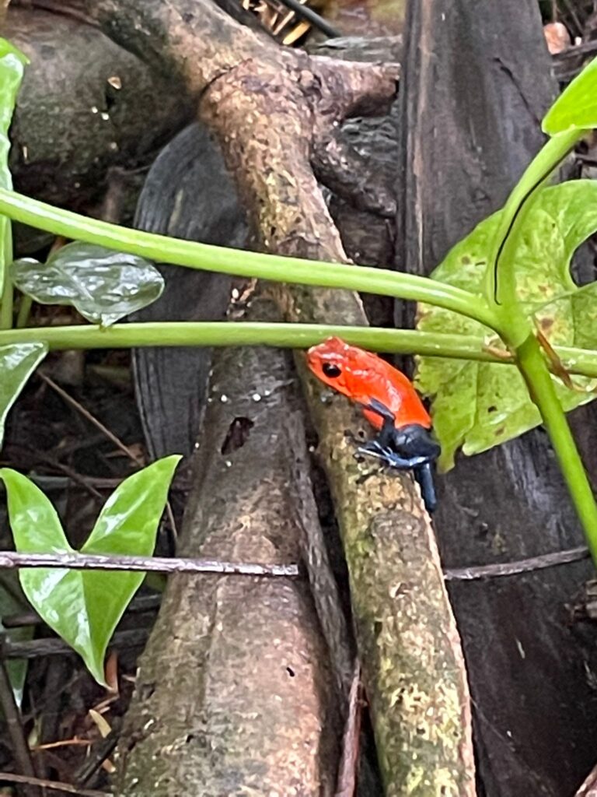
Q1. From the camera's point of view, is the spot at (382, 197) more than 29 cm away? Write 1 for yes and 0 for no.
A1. 0

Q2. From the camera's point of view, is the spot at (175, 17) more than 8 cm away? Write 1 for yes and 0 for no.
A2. 1

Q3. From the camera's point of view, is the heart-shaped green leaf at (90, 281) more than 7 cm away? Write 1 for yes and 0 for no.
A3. 1

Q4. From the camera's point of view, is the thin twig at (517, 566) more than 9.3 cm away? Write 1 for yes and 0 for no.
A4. 1

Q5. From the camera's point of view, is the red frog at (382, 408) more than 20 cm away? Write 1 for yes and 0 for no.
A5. 0

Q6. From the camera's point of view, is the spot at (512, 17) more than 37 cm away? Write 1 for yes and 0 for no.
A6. 0

